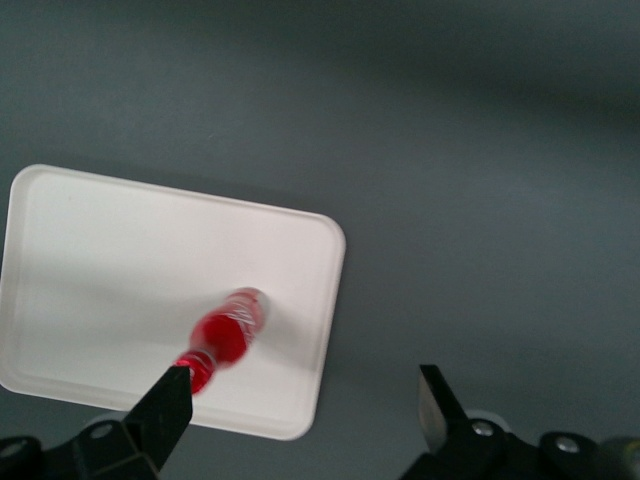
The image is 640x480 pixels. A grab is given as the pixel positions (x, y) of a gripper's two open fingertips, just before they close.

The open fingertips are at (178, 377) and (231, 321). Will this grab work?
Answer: Yes

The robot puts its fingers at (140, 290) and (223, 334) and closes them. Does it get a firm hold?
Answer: No

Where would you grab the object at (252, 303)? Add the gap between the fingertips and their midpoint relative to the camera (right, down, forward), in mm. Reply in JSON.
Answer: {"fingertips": [[207, 313], [222, 394]], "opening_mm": 68, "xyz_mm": [-87, 91, 306]}

